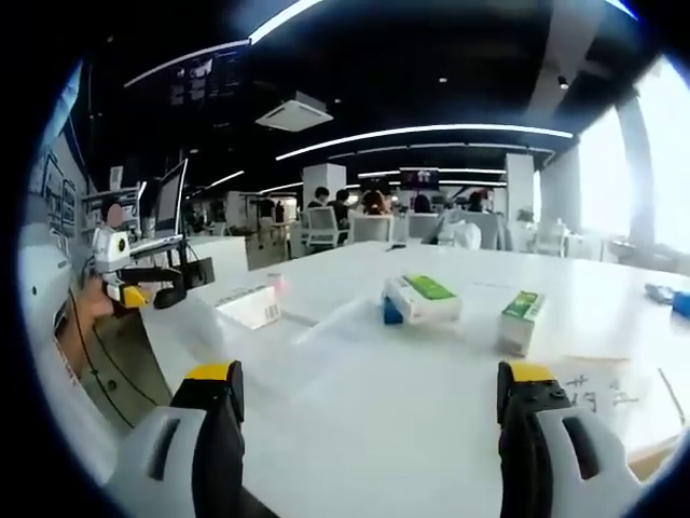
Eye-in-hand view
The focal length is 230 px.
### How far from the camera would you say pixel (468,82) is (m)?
2.157 metres

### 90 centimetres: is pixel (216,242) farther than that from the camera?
yes

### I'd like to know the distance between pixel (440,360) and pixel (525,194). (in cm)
595.2 centimetres

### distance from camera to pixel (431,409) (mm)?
177 millimetres

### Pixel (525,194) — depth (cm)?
448.5 centimetres

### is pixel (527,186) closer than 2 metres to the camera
no

